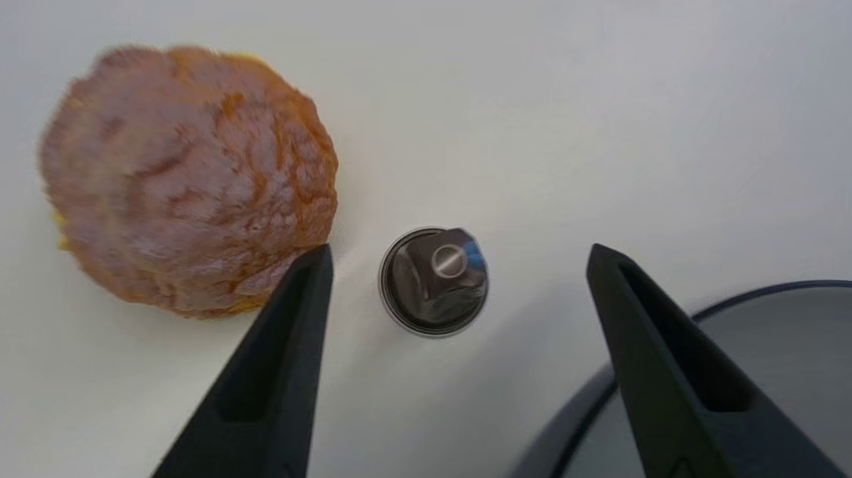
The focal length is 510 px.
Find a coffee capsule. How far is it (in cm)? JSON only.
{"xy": [435, 280], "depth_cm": 14.7}
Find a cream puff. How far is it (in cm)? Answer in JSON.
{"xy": [185, 180], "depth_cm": 11.0}
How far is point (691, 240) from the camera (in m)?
0.182
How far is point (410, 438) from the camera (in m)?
0.159
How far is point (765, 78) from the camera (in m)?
0.198
